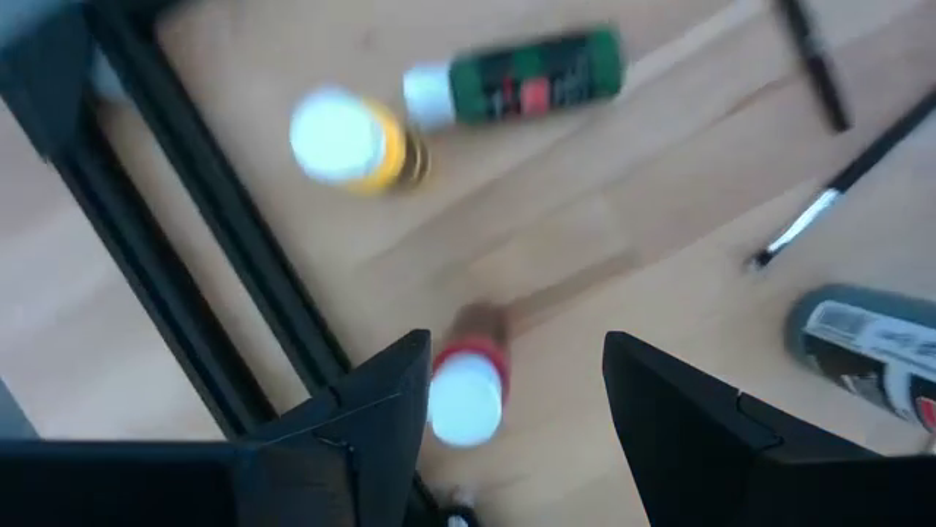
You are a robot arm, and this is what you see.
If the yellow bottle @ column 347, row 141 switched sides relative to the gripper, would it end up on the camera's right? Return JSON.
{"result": "yes"}
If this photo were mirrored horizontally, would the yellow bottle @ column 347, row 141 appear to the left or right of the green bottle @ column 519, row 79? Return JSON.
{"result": "right"}
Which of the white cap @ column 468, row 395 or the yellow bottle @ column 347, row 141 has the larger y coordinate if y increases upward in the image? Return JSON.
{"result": "the yellow bottle"}
